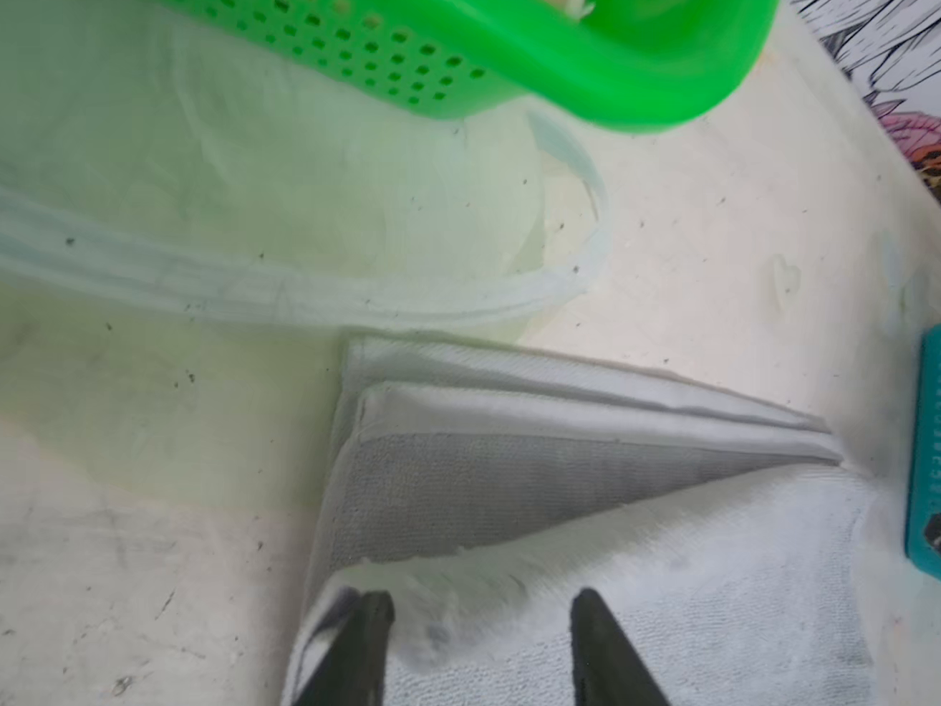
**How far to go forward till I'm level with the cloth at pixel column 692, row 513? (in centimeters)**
10 cm

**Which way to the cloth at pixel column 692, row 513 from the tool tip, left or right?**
Right

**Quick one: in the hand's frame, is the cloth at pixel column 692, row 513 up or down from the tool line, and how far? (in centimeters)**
7 cm down

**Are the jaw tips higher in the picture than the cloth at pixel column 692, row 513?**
No

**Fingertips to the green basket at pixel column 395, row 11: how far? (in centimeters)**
10 cm

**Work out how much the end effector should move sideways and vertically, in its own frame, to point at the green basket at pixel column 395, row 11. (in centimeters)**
1 cm to the left; 10 cm up

